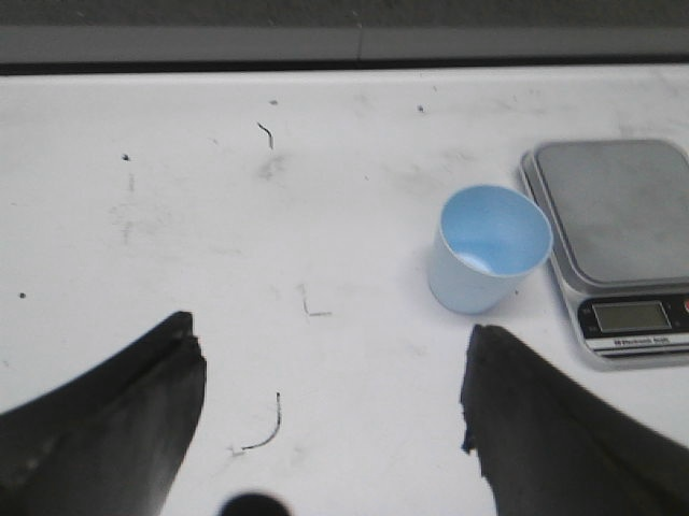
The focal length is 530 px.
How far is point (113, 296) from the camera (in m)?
0.395
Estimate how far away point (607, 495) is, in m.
0.069
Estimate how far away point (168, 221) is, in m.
0.434
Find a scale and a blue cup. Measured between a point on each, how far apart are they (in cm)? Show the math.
Scale: at (614, 198), depth ≈ 43.1 cm
Blue cup: at (493, 237), depth ≈ 40.9 cm
Difference in the image plane ≈ 10.8 cm
Depth difference = 43.1 − 40.9 = 2.2 cm
Straight-line distance = √(difference in the image plane² + depth difference²) = √(10.8² + 2.2²) = 11.0 cm
